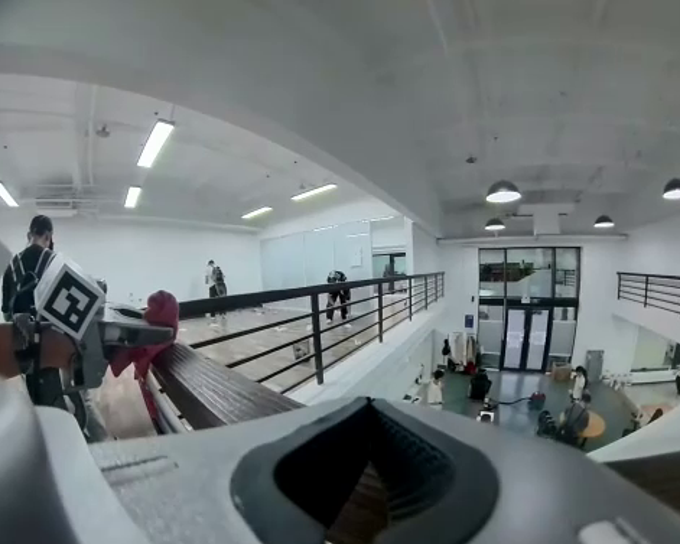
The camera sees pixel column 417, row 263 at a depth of 4.73 m.
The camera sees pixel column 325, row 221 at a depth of 5.88 m.
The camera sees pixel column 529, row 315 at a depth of 5.40 m.
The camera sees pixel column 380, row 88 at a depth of 2.52 m.
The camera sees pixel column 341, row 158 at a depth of 1.92 m.
